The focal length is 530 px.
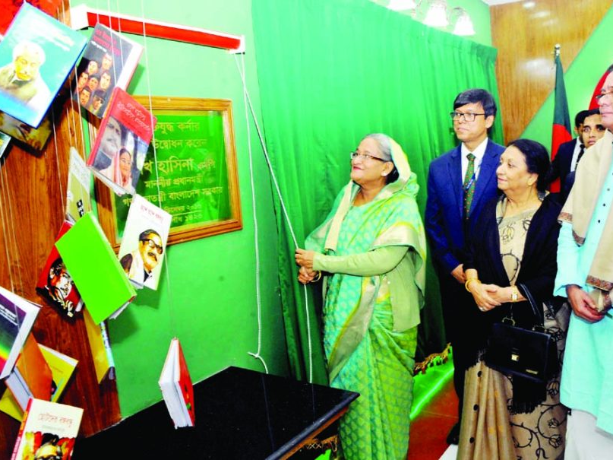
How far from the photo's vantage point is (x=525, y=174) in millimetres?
2058

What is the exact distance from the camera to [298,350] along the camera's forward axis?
7.45 ft

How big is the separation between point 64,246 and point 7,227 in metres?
0.24

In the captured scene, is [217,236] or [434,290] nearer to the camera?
[217,236]

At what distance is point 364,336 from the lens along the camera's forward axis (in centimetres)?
218

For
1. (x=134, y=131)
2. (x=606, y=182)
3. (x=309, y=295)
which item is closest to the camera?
(x=134, y=131)

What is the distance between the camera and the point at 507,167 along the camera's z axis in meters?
2.08

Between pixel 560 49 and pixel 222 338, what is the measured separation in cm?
390

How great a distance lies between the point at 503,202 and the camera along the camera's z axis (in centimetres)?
217

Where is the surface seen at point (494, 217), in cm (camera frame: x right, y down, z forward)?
(77, -5, 214)

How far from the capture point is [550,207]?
2.03 meters

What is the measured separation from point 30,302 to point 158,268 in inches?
14.3

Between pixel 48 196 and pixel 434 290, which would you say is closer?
pixel 48 196

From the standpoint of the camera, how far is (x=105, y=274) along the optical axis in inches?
48.4

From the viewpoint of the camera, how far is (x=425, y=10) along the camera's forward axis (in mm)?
3655

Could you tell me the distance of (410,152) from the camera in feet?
10.3

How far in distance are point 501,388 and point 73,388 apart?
1.56 m

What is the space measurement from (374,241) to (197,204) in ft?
2.39

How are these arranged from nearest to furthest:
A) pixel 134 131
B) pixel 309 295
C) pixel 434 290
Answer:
pixel 134 131 → pixel 309 295 → pixel 434 290

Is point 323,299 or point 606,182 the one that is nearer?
point 606,182

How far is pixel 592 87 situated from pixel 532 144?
2753 mm

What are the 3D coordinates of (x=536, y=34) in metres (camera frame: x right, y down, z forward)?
(1.99, -1.68, 4.51)

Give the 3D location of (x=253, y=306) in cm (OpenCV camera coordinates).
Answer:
(-22, 32, 222)
